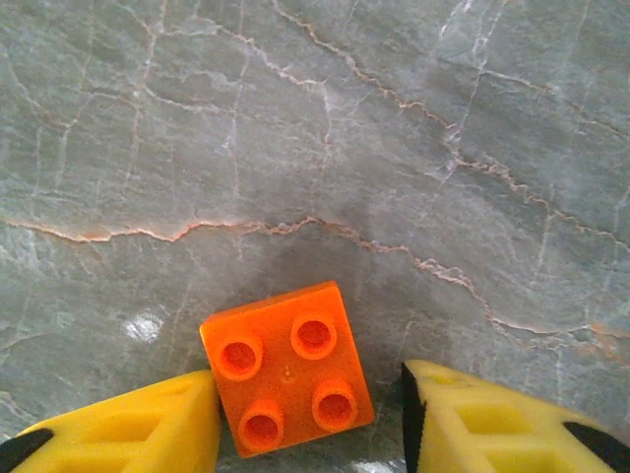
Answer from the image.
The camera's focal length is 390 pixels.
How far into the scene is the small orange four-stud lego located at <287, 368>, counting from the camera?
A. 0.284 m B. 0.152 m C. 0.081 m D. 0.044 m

C.

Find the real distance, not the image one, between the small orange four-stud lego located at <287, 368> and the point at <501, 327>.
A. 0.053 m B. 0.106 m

A.

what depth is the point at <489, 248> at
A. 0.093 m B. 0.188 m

A.

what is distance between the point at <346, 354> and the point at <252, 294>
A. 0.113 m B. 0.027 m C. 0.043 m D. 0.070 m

B.

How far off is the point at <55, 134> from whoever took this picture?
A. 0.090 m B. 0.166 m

A.

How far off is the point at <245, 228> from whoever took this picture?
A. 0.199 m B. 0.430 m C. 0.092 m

C.

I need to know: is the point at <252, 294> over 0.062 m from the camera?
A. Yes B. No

A.

